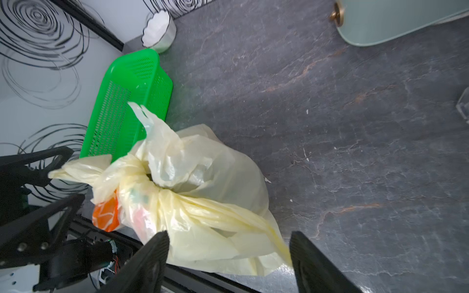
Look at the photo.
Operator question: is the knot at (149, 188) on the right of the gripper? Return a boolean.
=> False
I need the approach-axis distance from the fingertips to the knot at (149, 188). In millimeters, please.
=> The knot at (149, 188): 54 mm.
